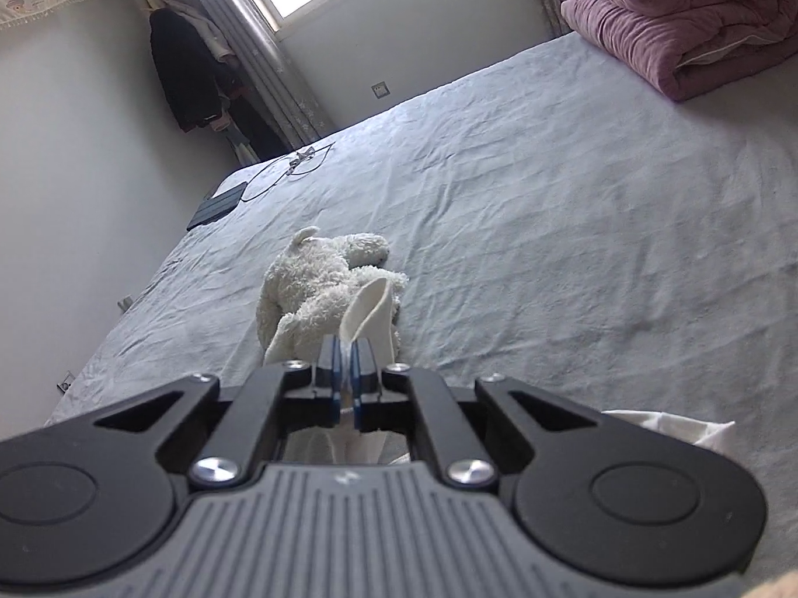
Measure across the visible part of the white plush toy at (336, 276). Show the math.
Real size ~ 24.7 cm
Endpoints: (256, 328), (387, 245)
Apparent size = sqrt((387 - 256)**2 + (328 - 245)**2) = 155 px
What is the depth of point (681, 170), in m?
0.45
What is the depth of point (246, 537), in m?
0.04
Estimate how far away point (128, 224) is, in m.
1.96
